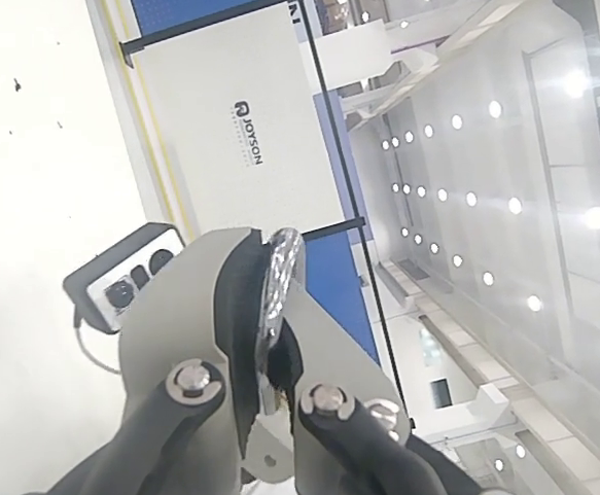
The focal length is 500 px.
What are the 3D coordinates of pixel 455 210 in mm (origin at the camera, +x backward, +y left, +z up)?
(-7256, -2241, 530)

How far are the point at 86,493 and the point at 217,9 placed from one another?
10.154 feet

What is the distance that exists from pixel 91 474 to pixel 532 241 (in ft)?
21.366

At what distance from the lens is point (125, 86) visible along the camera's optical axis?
2840mm

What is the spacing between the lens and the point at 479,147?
6.470 metres

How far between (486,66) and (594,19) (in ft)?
4.731

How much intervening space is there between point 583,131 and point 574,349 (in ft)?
8.070

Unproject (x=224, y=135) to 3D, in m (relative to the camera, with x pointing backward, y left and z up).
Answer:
(-2.955, 0.448, 0.666)

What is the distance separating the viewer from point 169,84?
290.4 cm

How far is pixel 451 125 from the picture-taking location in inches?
270.00

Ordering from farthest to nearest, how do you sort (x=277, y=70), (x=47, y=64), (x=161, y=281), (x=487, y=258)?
(x=487, y=258) > (x=277, y=70) > (x=47, y=64) > (x=161, y=281)

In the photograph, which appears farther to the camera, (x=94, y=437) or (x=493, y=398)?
(x=493, y=398)

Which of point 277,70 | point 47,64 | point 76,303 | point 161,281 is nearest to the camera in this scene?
point 161,281

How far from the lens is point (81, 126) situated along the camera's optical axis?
0.549 metres

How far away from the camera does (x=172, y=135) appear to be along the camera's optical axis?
296.8 centimetres

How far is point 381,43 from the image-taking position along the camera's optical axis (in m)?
6.028

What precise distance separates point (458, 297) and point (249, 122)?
543.9 cm

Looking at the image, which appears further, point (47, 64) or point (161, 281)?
point (47, 64)

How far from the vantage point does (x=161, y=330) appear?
0.104 metres

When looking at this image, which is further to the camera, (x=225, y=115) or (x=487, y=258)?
(x=487, y=258)

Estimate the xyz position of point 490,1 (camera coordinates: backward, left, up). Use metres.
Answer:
(-5.129, -1.921, 2.480)

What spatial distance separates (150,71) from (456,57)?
15.382 feet

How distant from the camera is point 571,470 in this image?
5368 mm
